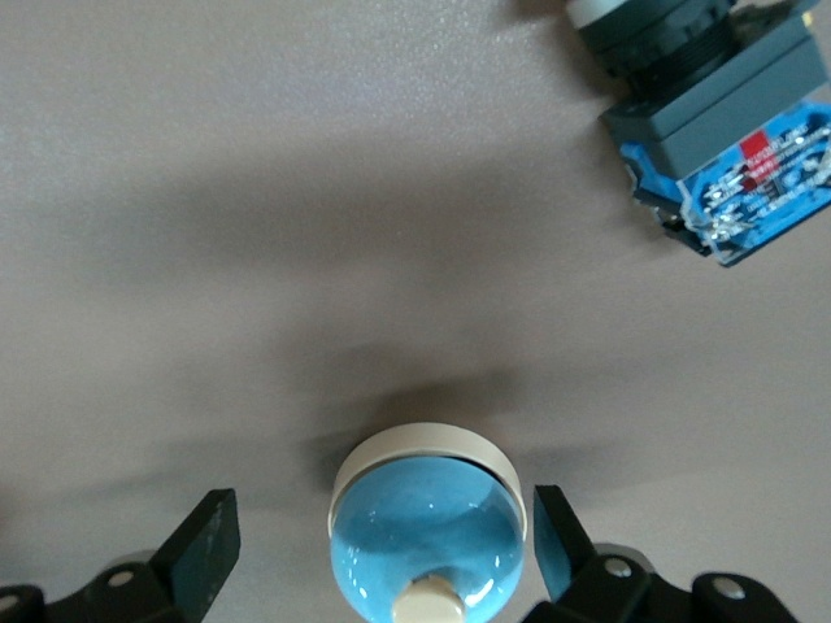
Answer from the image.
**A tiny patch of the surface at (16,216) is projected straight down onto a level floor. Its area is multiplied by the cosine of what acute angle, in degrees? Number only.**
0

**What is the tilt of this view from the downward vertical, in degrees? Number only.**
21

